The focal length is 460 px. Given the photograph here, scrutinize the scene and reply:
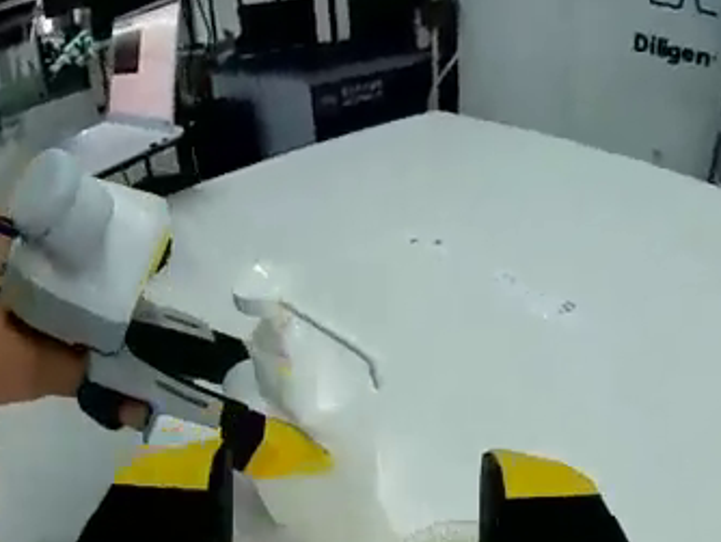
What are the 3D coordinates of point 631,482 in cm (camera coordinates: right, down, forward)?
(21.3, 16.9, 28.6)

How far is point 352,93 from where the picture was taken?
2430 mm

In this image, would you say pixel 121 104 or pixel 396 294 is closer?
pixel 396 294

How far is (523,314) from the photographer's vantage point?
47.4cm

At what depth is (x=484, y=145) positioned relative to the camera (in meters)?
0.96

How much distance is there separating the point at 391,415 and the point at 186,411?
0.737 feet

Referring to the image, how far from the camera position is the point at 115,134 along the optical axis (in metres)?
0.80

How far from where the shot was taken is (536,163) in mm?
856

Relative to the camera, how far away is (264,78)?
96.94 inches

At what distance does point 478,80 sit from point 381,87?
2.228 feet

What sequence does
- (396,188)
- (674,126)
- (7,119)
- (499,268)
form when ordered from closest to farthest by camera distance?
(499,268) < (396,188) < (674,126) < (7,119)

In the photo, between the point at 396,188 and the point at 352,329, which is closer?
the point at 352,329

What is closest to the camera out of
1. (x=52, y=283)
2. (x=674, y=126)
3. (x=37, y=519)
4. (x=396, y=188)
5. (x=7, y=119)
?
(x=52, y=283)

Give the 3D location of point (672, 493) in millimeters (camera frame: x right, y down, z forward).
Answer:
(245, 179, 267)

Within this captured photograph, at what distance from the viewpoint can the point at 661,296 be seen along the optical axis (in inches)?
18.48

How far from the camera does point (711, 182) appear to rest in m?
1.86

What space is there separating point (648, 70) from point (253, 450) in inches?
107.53

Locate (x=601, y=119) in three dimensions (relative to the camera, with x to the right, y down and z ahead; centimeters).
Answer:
(144.0, -87.2, 234.1)

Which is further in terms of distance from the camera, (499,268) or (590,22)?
(590,22)

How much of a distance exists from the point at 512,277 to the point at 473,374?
17.0cm

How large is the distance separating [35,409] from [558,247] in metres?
0.67

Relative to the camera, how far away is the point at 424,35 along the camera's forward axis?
2547 millimetres

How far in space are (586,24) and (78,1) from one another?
251.6cm
